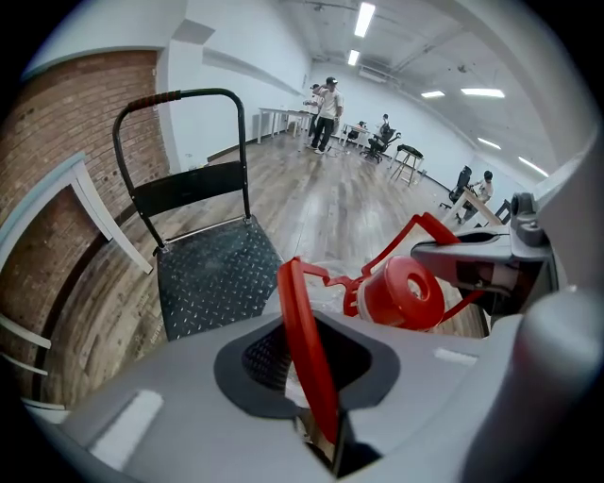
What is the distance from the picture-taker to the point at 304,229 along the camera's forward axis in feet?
3.603

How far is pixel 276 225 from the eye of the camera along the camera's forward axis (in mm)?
1067

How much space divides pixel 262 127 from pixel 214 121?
161.6cm

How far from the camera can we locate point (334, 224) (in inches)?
47.67

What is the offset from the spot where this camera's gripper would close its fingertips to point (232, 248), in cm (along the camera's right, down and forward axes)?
(-34.2, -1.6, 55.2)

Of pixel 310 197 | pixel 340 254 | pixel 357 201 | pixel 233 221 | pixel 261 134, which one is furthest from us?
pixel 261 134

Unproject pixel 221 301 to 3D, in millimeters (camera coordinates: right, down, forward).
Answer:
(-311, 238, 492)

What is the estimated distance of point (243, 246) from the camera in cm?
68.3

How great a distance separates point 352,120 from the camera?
431.3 centimetres

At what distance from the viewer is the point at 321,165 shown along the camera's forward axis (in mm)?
2209

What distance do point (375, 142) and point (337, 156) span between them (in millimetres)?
1526

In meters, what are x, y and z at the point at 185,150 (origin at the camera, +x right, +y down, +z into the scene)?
(-1.168, -0.925, 1.059)

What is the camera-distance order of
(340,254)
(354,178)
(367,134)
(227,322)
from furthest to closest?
(367,134), (354,178), (340,254), (227,322)

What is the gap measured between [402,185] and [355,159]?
1.271 m

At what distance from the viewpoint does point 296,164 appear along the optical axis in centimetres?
202.2

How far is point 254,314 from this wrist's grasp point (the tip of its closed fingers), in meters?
0.478

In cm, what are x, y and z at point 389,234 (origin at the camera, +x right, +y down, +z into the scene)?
(88.6, -6.7, 127.8)

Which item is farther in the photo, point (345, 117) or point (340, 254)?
point (345, 117)

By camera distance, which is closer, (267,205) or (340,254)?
(340,254)

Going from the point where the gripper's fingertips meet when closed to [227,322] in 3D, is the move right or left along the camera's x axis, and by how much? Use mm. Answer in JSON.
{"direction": "left", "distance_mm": 275}

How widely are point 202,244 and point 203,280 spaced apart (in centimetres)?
20.4

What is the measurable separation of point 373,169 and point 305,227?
2.869 meters

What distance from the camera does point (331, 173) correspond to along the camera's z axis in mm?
2059

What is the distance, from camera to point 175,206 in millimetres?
472

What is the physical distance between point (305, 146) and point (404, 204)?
2.473 m

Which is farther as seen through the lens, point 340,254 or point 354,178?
point 354,178

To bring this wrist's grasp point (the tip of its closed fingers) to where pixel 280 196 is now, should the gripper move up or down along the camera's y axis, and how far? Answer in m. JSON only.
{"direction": "up", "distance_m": 0.490}
